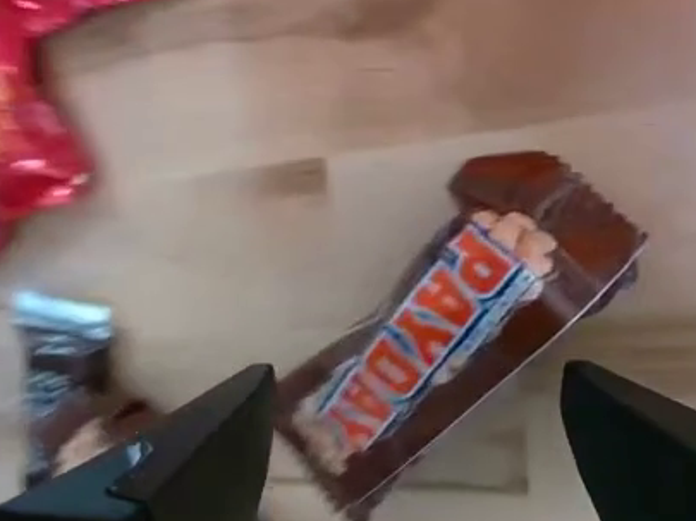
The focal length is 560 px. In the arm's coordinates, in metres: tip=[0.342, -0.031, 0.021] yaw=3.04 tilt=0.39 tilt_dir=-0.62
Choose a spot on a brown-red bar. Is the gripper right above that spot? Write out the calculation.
Brown-red bar: at (452, 343)
Spot straight below the gripper: (438, 386)
Error right in the picture ≈ 0.002 m
Error up in the picture ≈ 0.009 m
Picture right, in the arm's axes = (cos(yaw), sin(yaw)) = (cos(3.04), sin(3.04)) = (-0.995, 0.101)
Picture up, in the arm's axes = (-sin(yaw), cos(yaw)) = (-0.101, -0.995)
Move = error right × picture right + error up × picture up = 0.002 × (-0.995, 0.101) + 0.009 × (-0.101, -0.995) = (-0.003, -0.009) m
New position = tip + move = (0.342, -0.031) + (-0.003, -0.009) = (0.339, -0.040) m
Distance to move = √((-0.003)² + (-0.009)²) = 0.009 m
Lined up (within 0.02 m)? 0.009 < 0.02, so yes
